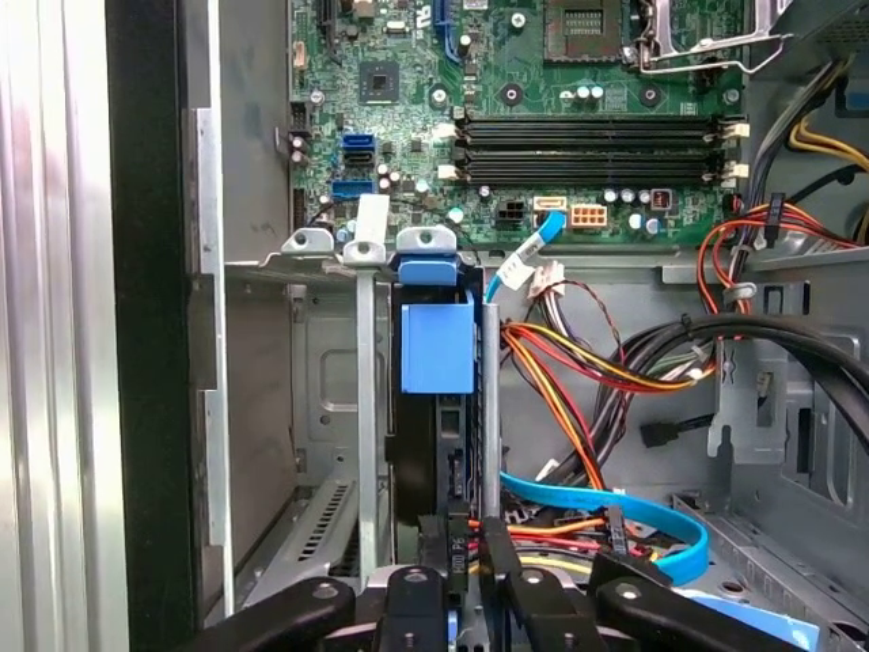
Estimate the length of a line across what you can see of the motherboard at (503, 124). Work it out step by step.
True size ≈ 23.5 cm
Opposite edges: (291, 124), (740, 124)
Size in pixels = 740 - 291 = 449 px
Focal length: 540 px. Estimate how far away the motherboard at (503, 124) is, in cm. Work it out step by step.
Depth = focal length * true size / size in pixels = 540 * 23.5 / 449 = 28.3 cm
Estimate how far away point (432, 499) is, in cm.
16.5
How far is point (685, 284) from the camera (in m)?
0.308
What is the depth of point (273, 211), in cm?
27.3
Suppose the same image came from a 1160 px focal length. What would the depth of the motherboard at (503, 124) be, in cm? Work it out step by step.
Depth = focal length * true size / size in pixels = 1160 * 23.5 / 449 = 60.7 cm
